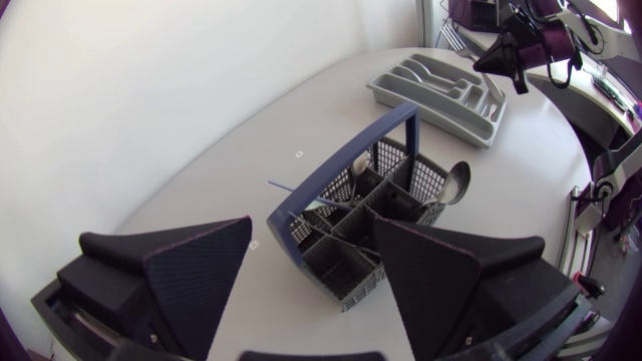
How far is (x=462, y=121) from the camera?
18.58 inches

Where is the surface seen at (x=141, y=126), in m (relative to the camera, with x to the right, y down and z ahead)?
(-0.460, -0.100, 0.486)

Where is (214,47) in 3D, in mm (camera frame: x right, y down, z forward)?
(-270, -321, 530)

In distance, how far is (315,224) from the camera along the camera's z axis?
29.8cm

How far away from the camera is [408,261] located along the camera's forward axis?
0.079m

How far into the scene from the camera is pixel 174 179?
59.5cm

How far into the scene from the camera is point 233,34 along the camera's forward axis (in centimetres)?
54.5

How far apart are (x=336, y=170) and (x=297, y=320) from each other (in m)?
0.261

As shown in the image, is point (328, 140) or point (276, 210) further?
point (328, 140)

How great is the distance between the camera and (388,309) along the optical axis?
274 millimetres

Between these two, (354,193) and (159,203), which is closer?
(354,193)

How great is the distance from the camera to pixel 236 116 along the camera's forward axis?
0.681 m

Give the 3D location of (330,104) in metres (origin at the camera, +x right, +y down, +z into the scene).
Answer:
(0.055, -0.171, 0.645)

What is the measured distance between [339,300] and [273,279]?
0.584 ft

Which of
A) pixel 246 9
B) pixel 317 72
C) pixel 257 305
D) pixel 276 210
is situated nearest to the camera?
pixel 276 210

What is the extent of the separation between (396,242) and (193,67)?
2.073 ft

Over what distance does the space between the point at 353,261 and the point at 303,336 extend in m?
0.149

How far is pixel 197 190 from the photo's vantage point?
53.9 cm

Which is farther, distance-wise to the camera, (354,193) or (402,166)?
(354,193)

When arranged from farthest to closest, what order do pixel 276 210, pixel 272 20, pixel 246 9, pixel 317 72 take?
pixel 317 72 > pixel 272 20 > pixel 246 9 > pixel 276 210

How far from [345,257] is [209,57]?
1.931ft

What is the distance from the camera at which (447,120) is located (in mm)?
433

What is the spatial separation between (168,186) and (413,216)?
0.644 metres
